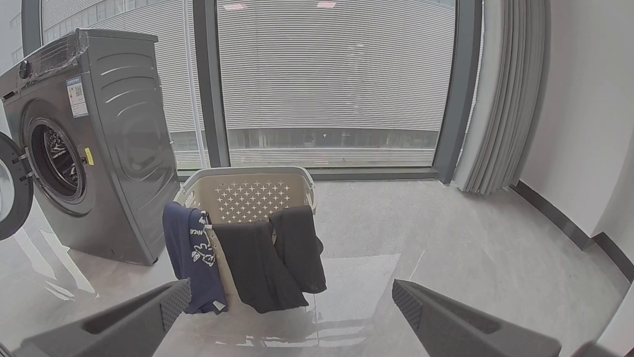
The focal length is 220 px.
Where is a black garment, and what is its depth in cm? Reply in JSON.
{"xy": [297, 245], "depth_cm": 49.5}
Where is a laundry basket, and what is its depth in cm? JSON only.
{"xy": [247, 194], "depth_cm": 75.3}
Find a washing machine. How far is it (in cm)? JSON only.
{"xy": [88, 150], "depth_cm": 49.9}
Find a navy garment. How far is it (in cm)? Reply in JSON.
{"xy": [189, 247], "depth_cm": 47.7}
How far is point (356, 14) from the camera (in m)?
0.99
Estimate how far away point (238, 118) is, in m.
1.27
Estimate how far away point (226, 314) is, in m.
0.59
